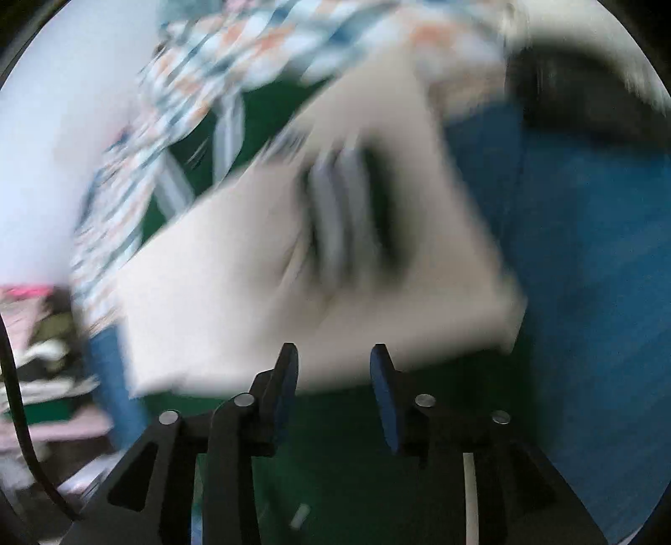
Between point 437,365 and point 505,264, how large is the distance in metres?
0.091

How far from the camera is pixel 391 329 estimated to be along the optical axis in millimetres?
191

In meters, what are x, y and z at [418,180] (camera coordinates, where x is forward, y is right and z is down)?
(0.183, 0.067, -0.081)

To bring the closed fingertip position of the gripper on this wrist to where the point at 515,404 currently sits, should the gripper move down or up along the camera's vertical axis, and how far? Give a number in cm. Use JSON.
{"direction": "down", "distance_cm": 5.5}

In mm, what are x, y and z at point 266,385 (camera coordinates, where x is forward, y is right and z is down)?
(88, -24, 37)

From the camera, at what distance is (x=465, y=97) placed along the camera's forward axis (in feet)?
0.517

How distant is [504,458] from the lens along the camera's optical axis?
0.153 feet

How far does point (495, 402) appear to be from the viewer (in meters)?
0.153

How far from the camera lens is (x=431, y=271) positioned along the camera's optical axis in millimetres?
182

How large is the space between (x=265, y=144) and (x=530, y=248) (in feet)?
0.884

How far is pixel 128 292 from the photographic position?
31.7cm

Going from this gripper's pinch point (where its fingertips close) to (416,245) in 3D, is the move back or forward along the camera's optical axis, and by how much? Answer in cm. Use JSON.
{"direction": "forward", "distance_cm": 5.7}

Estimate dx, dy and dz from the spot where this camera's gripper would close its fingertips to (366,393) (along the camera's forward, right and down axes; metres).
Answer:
(0.063, 0.025, 0.051)

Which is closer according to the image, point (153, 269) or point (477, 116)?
point (477, 116)

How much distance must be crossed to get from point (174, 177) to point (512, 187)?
43.4cm

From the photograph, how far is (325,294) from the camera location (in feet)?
0.697

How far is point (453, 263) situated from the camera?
175mm

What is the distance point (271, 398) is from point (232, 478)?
35 mm

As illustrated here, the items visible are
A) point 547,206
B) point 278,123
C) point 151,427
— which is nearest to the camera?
point 151,427

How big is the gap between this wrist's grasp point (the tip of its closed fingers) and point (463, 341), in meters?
0.103

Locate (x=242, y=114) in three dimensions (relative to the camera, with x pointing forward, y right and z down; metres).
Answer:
(0.263, -0.116, -0.216)

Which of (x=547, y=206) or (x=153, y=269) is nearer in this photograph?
(x=547, y=206)

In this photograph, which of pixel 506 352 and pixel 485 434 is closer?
pixel 485 434

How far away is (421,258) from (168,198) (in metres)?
0.373

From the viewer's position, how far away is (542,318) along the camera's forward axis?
14.3 centimetres

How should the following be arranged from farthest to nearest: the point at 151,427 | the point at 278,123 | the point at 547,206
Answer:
the point at 278,123, the point at 547,206, the point at 151,427

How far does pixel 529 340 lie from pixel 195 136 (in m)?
0.472
